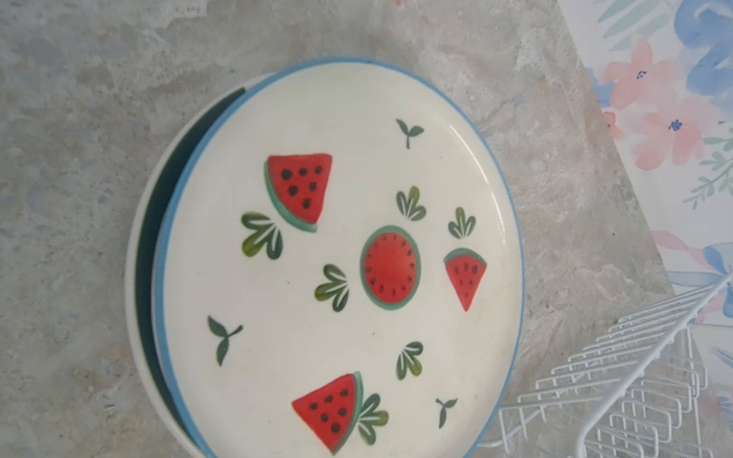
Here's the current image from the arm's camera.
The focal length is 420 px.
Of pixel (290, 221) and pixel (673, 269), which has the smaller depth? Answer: Between pixel (673, 269) and pixel (290, 221), the nearer to the camera turns out to be pixel (290, 221).
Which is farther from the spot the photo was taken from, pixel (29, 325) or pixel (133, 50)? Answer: From the camera's viewpoint, the farther of pixel (29, 325) and pixel (133, 50) is pixel (133, 50).
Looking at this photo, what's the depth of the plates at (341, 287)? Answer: The depth of the plates at (341, 287) is 20.7 cm.
